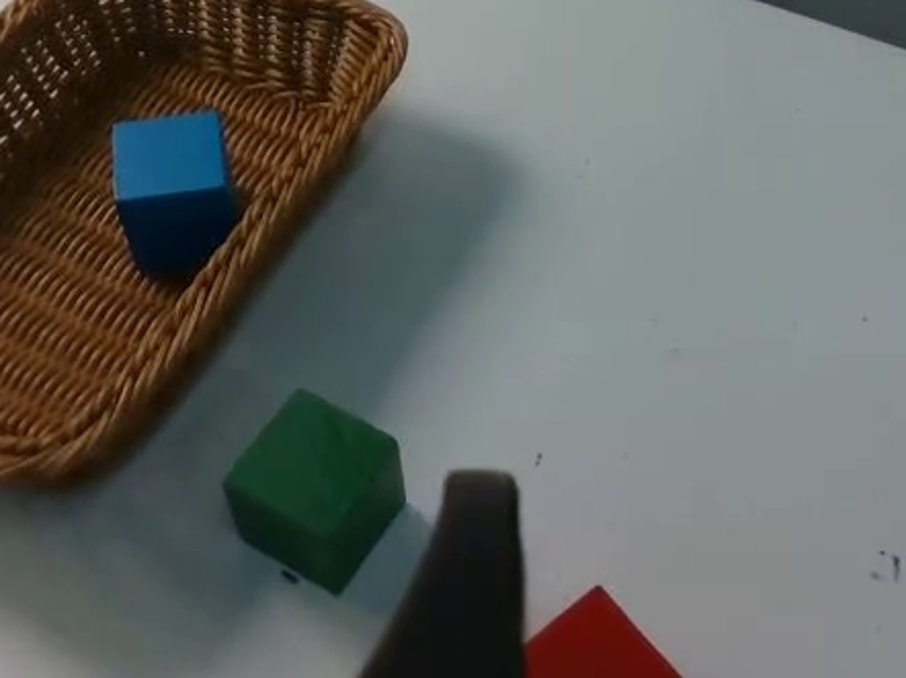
> Order the green block and the blue cube by distance to the camera: which is closest?
The green block
> Tell me how long the blue cube is, end to end. Roughly is fine. Say it as you would aloud.
Eight centimetres
> Test: the blue cube width greater than 9 centimetres? True or false?
False
